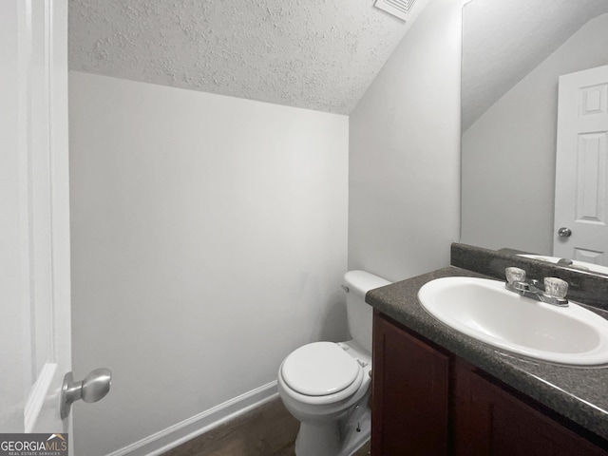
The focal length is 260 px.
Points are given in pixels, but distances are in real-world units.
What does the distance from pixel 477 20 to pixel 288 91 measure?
3.01 ft

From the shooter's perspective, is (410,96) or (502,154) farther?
(410,96)

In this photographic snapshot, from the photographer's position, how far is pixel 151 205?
4.02 ft

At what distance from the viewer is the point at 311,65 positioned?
139 centimetres

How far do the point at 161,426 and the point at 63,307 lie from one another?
3.98 feet

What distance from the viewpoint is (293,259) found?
66.5 inches

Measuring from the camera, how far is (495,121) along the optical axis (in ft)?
3.65

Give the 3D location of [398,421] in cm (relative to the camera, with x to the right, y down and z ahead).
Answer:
(31, 62, 85)

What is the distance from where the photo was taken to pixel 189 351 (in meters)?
1.38

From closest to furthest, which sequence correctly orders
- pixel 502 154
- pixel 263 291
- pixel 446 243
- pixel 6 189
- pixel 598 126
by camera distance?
1. pixel 6 189
2. pixel 598 126
3. pixel 502 154
4. pixel 446 243
5. pixel 263 291

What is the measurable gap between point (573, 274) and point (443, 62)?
105cm

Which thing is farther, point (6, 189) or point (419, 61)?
point (419, 61)

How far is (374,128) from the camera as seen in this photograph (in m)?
1.61

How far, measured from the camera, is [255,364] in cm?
160

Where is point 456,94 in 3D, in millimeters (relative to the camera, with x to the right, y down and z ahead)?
(705, -617, 1211)

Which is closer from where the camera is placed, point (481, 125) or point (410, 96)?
point (481, 125)

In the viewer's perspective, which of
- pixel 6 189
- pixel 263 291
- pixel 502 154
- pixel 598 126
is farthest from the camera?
pixel 263 291

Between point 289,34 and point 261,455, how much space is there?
2055mm

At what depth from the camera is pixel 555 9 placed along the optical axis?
37.6 inches

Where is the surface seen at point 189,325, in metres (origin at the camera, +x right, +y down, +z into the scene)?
(-0.60, 0.51, 1.37)

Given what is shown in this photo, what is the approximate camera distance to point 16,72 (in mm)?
315

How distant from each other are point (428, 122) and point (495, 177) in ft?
1.37

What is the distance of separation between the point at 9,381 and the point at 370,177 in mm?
1654
